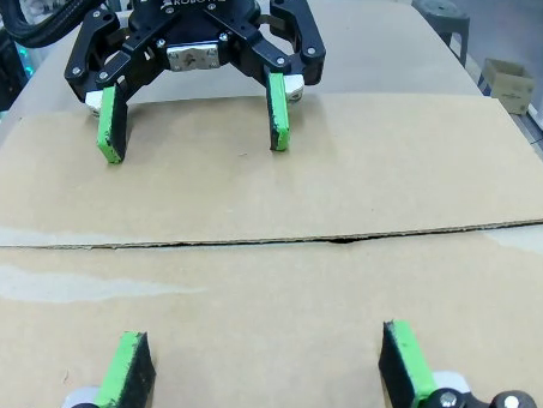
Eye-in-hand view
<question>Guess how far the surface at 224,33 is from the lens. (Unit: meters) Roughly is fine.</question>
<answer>It's 0.23 meters away.</answer>
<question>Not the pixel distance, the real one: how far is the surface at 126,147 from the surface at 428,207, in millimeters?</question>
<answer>I get 169 millimeters.</answer>
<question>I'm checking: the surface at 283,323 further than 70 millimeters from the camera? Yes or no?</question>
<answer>yes</answer>
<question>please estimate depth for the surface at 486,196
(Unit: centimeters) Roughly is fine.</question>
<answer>Depth: 21 centimeters.</answer>
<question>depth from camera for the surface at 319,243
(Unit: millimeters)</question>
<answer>Around 193 millimeters.</answer>
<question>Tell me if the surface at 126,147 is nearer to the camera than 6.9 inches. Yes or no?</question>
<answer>no</answer>
